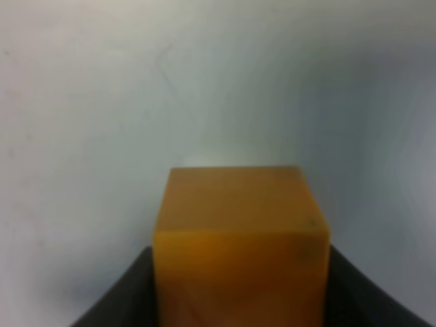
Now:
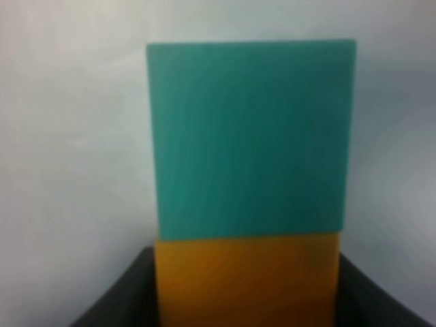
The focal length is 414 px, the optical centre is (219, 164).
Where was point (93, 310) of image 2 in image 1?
on the gripper
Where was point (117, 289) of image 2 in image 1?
on the gripper
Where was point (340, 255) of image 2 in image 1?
on the gripper
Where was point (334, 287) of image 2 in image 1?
on the gripper
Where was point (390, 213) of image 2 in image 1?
out of view
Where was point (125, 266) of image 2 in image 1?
on the gripper
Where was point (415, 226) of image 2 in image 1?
out of view
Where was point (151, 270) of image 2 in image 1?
on the gripper
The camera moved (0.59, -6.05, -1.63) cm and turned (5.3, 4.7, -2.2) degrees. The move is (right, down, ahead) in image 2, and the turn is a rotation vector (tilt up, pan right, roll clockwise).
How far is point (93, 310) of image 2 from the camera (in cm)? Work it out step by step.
In image 1: it moves with the camera, so can't triangulate
Depth by eye ≈ 8.6 cm
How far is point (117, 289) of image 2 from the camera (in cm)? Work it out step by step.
In image 1: it moves with the camera, so can't triangulate
Depth by eye ≈ 9.8 cm
